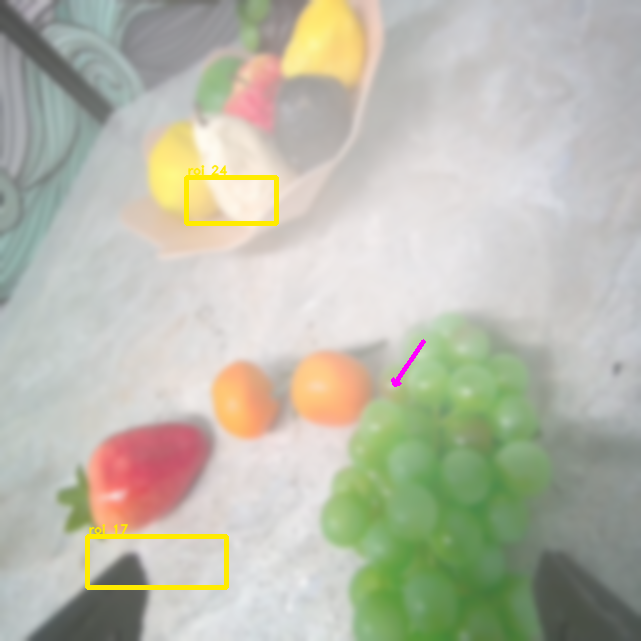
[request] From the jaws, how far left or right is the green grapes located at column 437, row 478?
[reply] 1.4 in right
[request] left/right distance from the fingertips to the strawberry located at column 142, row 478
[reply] 4.5 in left
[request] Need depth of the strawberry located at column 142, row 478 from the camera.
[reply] 9.3 in
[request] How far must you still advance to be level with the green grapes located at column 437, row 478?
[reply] 1.8 in
